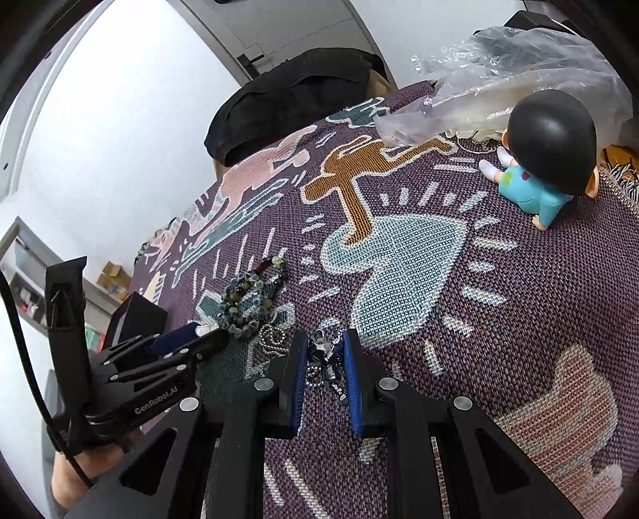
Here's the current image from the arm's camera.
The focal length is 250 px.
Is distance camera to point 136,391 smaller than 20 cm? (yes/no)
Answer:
yes
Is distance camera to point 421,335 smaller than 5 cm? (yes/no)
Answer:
no
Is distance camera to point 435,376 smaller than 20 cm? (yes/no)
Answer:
yes
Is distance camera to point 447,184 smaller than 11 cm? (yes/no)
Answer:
no
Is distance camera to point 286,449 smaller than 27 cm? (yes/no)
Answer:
yes
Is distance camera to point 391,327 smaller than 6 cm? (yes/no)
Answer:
no
